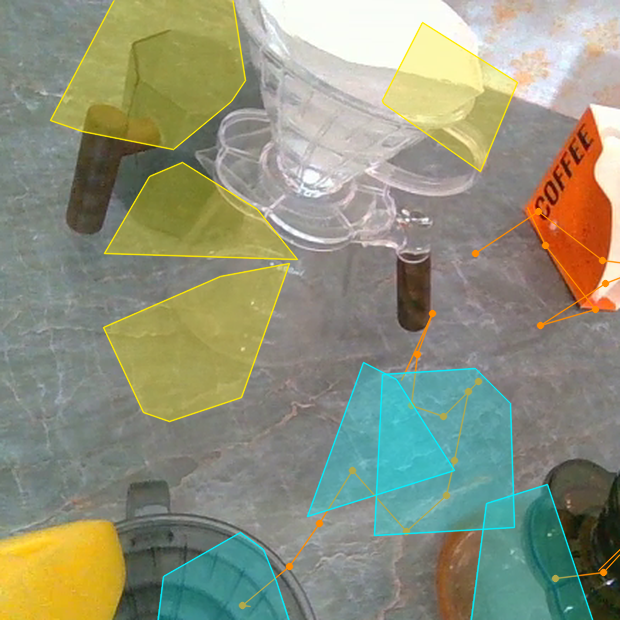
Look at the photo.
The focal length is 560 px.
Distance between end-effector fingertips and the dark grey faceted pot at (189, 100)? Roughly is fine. about 30 centimeters
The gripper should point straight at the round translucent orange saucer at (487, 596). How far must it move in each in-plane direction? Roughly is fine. 5 centimeters to the right, then 20 centimeters down
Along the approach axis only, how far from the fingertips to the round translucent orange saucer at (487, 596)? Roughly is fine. about 15 centimeters
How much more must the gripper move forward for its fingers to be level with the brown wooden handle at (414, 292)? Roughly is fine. about 25 centimeters
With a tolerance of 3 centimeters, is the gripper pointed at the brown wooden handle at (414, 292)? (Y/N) N
